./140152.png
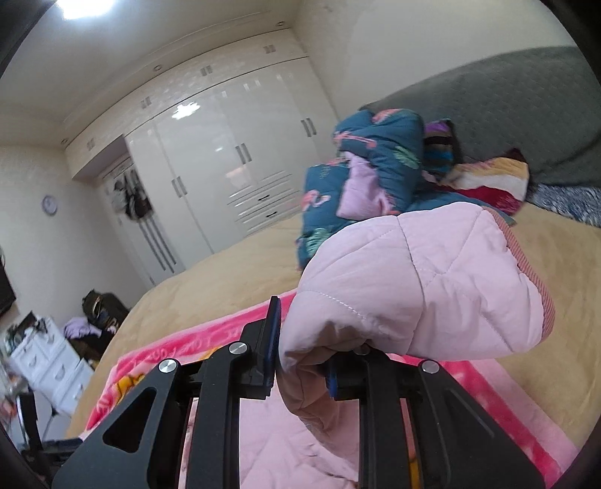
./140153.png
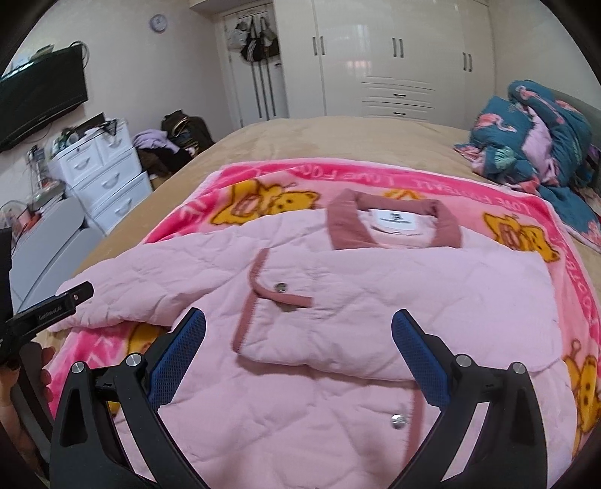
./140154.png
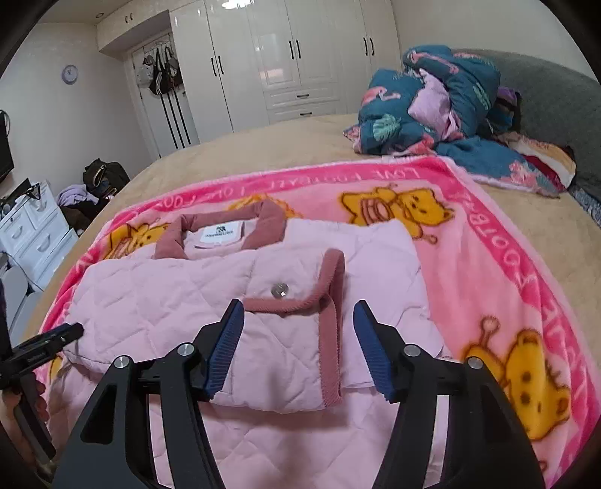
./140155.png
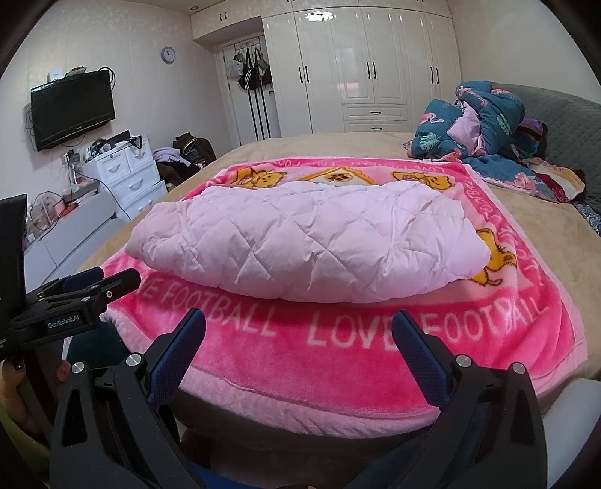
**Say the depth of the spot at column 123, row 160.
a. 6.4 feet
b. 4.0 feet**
b

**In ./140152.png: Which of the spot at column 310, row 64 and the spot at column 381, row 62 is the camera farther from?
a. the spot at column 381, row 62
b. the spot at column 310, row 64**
b

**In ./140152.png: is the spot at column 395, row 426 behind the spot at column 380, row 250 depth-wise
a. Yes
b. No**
b

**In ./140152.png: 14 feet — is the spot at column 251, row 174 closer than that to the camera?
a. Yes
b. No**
a

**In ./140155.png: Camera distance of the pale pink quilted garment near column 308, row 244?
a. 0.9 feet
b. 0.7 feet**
a

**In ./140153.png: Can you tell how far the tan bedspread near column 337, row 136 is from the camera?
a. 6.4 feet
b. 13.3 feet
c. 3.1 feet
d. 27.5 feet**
c

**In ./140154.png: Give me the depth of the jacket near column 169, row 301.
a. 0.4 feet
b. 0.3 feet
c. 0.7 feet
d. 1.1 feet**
c

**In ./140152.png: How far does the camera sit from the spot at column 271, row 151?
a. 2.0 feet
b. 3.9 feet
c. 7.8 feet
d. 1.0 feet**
c

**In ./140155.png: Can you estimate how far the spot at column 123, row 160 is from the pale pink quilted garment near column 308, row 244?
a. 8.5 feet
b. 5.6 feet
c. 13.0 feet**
b

